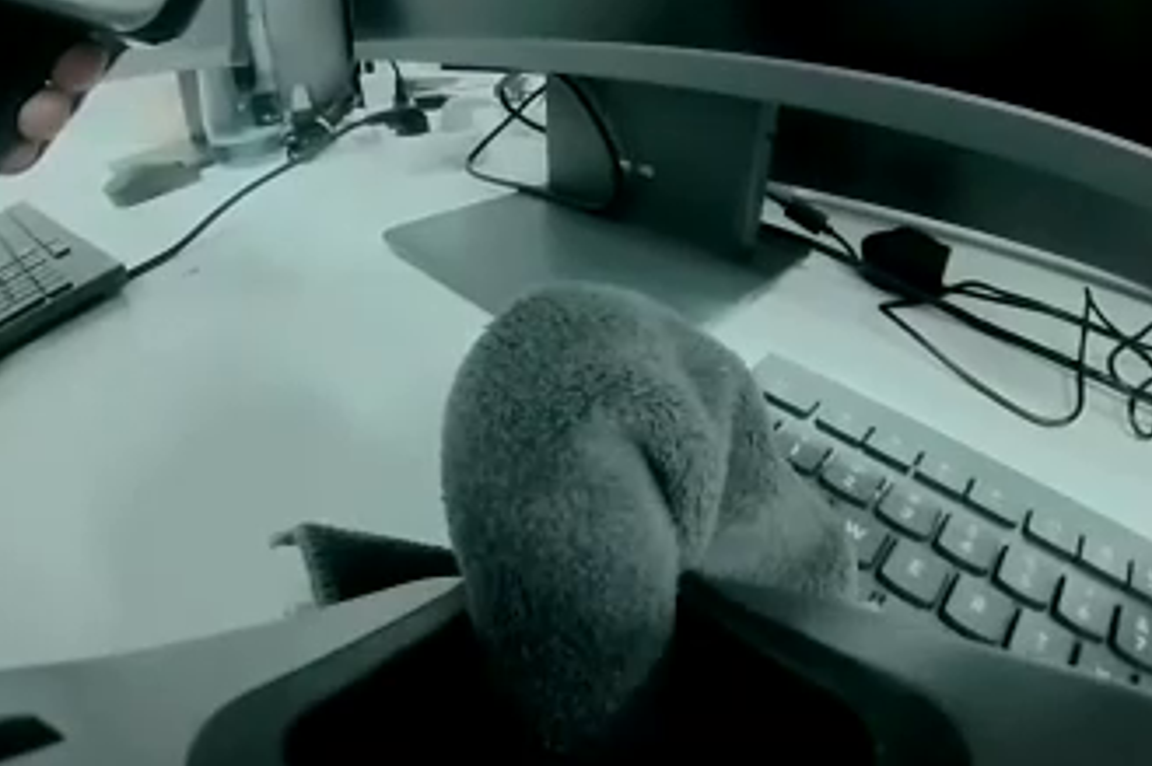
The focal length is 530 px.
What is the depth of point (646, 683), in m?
0.086
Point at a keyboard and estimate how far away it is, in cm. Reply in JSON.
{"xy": [954, 536], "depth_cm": 12.4}
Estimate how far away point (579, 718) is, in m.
0.083
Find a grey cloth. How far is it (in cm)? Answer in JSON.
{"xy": [614, 463], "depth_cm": 9.4}
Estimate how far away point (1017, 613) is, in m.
0.103
